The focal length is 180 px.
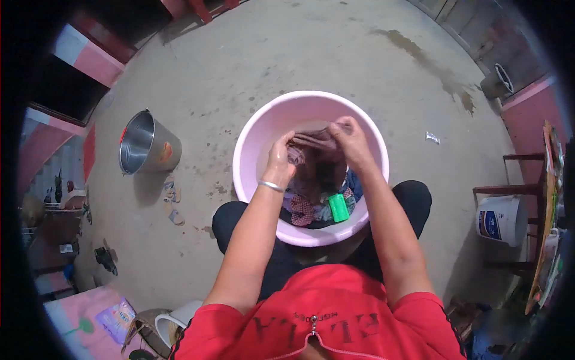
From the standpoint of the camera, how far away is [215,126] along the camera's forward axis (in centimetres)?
87.0

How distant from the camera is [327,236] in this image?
0.60 m

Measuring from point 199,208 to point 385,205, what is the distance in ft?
2.85

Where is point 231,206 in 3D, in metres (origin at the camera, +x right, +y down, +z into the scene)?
(-0.157, 0.052, 0.412)

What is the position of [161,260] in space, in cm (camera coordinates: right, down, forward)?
(-69.6, 38.4, 68.7)

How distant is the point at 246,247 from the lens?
0.32 metres

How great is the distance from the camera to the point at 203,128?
0.87 metres

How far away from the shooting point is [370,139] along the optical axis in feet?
2.03

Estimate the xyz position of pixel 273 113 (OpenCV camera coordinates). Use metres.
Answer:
(-0.093, -0.270, 0.660)

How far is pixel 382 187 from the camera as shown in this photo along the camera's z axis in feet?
1.09

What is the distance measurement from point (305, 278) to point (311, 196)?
1.093 feet

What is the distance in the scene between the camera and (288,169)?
0.40 metres

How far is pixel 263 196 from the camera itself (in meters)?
0.37

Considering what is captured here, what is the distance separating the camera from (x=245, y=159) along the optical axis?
0.66 metres
